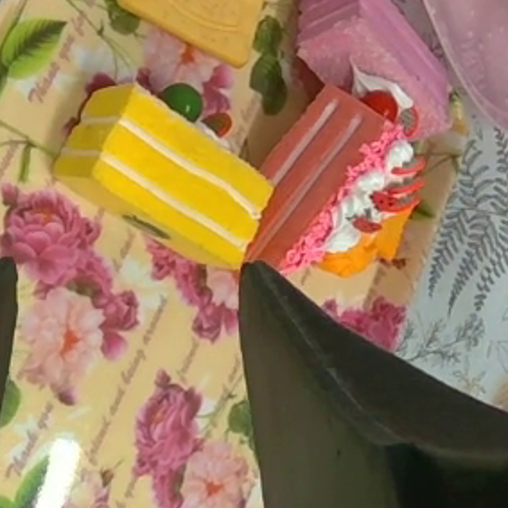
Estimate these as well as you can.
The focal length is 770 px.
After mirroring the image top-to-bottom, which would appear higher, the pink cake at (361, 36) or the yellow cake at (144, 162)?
the yellow cake
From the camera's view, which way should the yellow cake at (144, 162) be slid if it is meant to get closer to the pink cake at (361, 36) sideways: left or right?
right
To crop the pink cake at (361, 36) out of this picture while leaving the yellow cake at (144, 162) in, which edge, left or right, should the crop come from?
right
